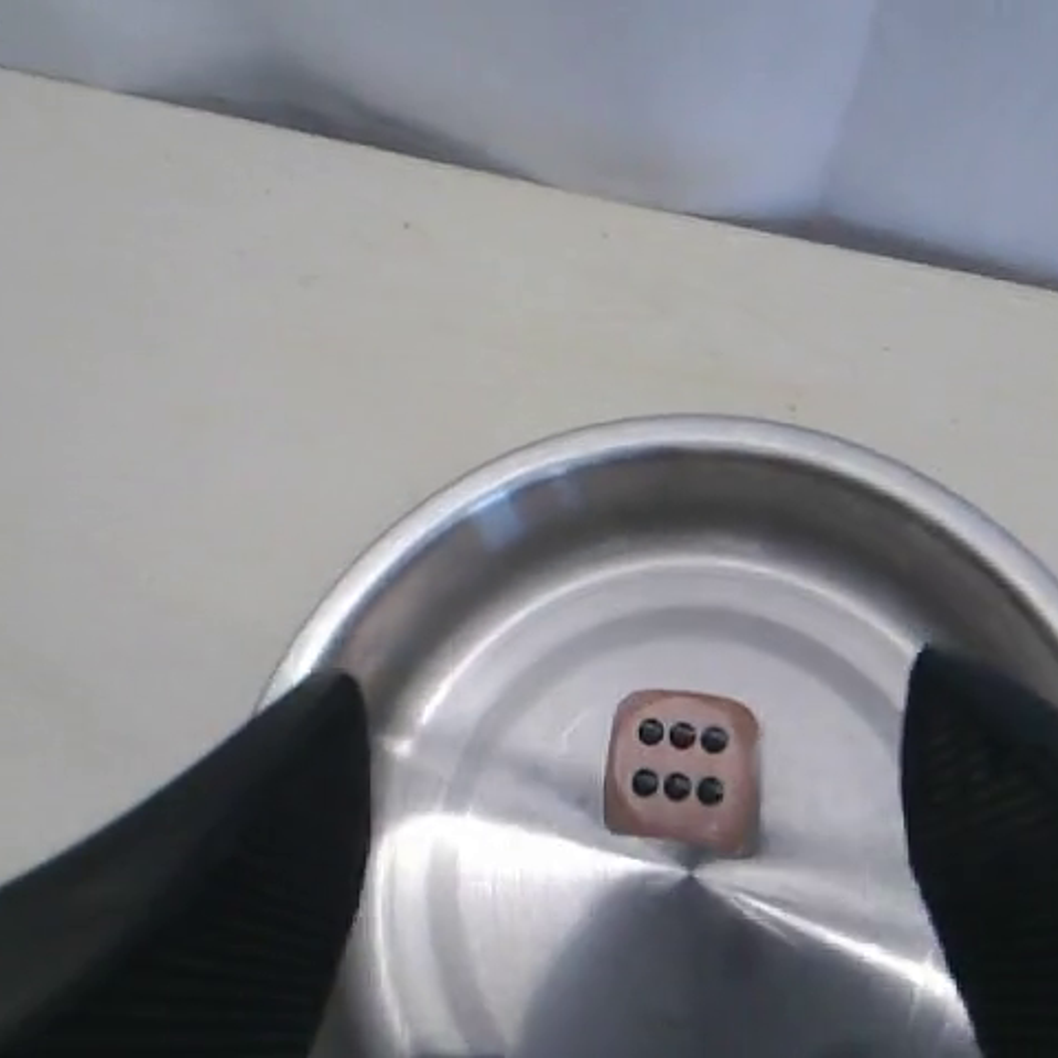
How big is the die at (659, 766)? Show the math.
Physical size ≈ 3.0 cm
Edges: (606, 758), (757, 781)
Size in pixels = √((757 - 606)² + (781 - 758)²) = 153 px
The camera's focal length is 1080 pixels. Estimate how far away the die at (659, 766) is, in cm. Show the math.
Distance = focal length × physical size / size in pixels = 1080 × 3.0 / 153 = 21.2 cm
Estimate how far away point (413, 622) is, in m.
0.240
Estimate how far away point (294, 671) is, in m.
0.218
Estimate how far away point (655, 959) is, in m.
0.230
